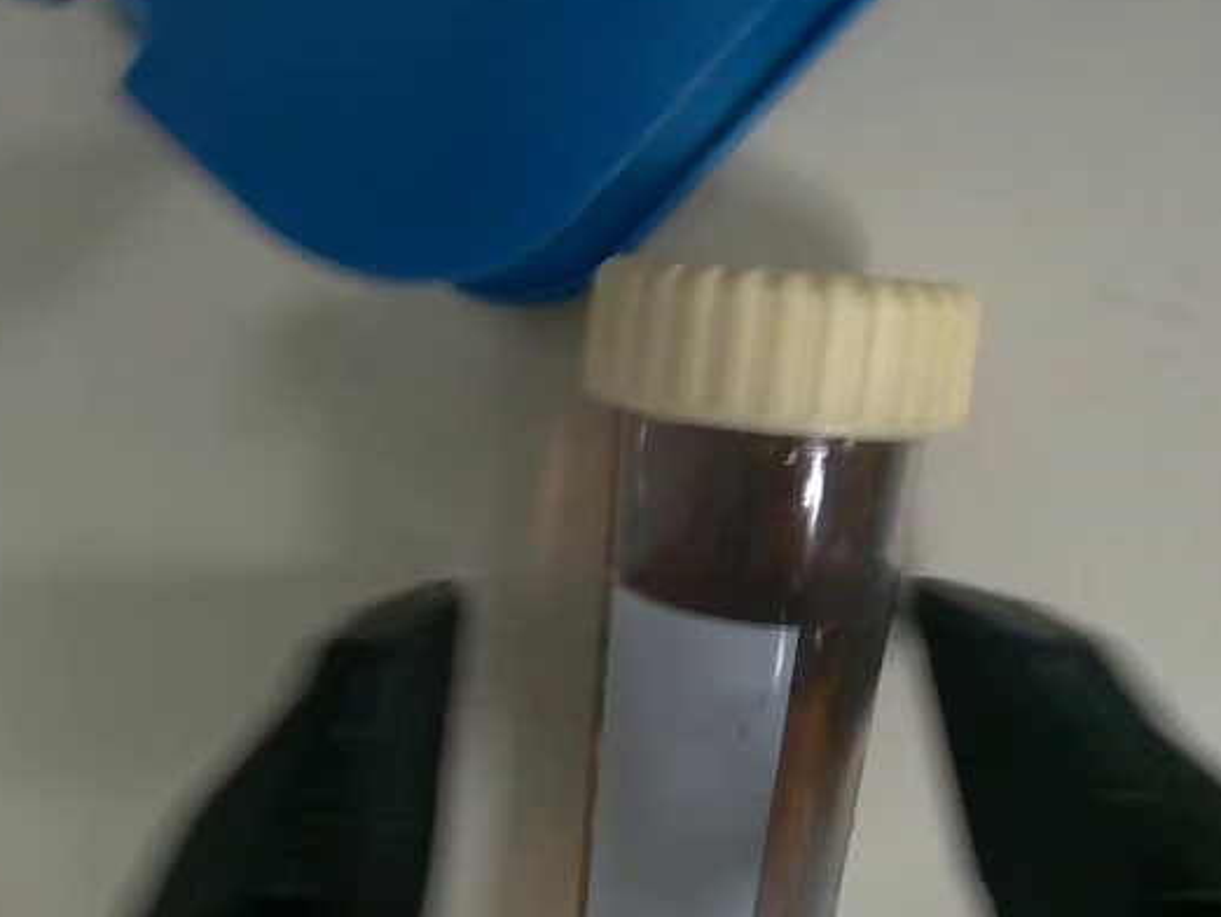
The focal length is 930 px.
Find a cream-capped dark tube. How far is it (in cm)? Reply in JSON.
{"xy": [770, 396], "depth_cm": 7.7}
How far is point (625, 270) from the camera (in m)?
0.080
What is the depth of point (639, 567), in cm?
8.7
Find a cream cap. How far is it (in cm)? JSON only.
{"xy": [702, 345], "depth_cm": 7.7}
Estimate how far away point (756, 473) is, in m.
0.081
